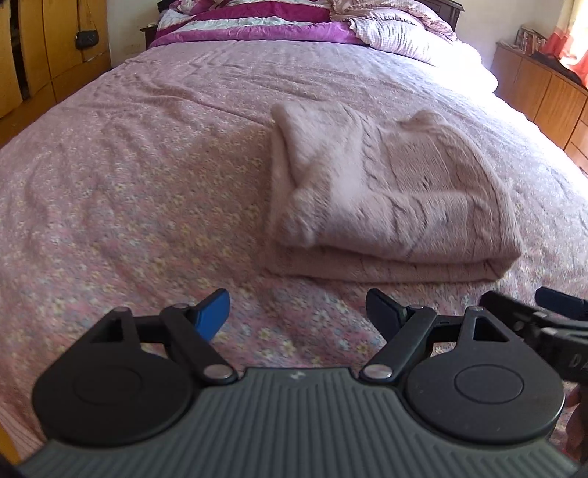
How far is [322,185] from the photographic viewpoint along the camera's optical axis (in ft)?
0.468

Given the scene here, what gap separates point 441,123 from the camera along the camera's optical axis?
25.4 cm

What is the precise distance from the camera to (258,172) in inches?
9.92

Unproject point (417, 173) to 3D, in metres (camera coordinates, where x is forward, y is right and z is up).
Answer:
(0.200, 0.094, 0.042)

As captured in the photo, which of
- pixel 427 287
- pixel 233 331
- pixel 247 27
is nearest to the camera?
pixel 233 331

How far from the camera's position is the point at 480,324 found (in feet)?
0.257

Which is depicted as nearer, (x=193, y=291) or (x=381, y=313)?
(x=381, y=313)

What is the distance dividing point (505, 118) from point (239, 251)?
89.4 cm

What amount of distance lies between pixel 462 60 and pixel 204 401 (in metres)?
1.636

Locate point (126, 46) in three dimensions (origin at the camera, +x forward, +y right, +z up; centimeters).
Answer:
(167.1, -153.5, 160.6)

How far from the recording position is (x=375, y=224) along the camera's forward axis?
0.494 feet

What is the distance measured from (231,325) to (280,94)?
366mm

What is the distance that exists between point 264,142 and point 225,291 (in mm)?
207

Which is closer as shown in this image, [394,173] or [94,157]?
[394,173]

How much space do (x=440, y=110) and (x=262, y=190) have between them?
456 mm

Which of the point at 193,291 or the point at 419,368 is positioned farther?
the point at 193,291

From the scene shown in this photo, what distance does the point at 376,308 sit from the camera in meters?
0.121

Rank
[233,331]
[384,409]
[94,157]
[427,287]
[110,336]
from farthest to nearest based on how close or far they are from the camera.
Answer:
[94,157] → [427,287] → [233,331] → [110,336] → [384,409]

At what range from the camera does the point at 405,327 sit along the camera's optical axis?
8.0cm

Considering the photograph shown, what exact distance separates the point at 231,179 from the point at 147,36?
203.7 cm

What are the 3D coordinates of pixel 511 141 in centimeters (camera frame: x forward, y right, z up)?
(45.9, 48.1, 19.3)

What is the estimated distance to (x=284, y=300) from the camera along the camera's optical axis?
0.587ft

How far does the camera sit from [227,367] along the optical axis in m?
0.061
